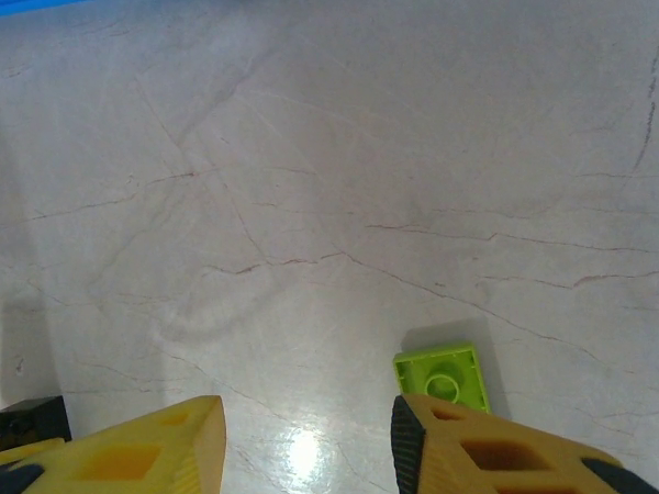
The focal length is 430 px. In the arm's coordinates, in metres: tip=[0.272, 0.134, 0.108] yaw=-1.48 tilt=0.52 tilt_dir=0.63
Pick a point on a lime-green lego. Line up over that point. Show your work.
Lime-green lego: pixel (445, 372)
Going straight down, the gripper lands at: (371, 332)
Error right in the picture: about 0.031 m
Error up in the picture: about -0.013 m
Picture right, in the arm's axes = (cos(yaw), sin(yaw)) = (cos(-1.48), sin(-1.48)) = (0.091, -0.996)
Picture up, in the arm's axes = (-sin(yaw), cos(yaw)) = (0.996, 0.091)
Move = error right * picture right + error up * picture up = 0.031 * (0.091, -0.996) + (-0.013) * (0.996, 0.091) = (-0.010, -0.032) m
Target = tip + move = (0.272, 0.134) + (-0.010, -0.032) = (0.262, 0.102) m
Distance to move = sqrt((-0.010)^2 + (-0.032)^2) = 0.034 m
Lined up before moving (within 0.02 m)? 0.034 >= 0.02, so no
